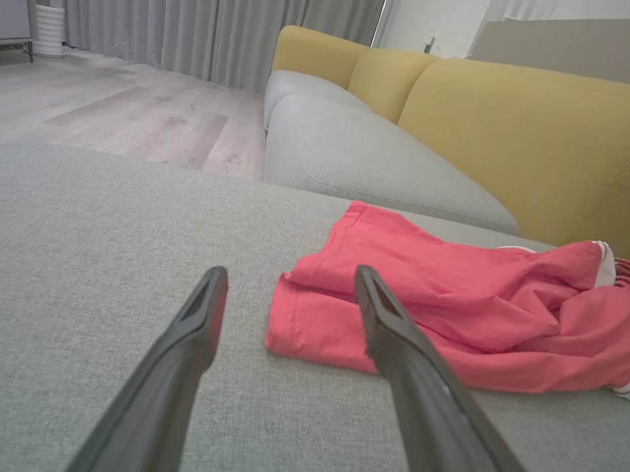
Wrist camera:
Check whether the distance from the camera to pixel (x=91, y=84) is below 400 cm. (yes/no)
Yes
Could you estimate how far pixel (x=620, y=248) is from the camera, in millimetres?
717 mm
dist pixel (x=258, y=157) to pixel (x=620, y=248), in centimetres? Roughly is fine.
140 cm
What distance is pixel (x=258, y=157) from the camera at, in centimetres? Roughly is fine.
165 cm
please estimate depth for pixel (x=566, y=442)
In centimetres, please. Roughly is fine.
21 cm
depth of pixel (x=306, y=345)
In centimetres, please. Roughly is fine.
20 cm
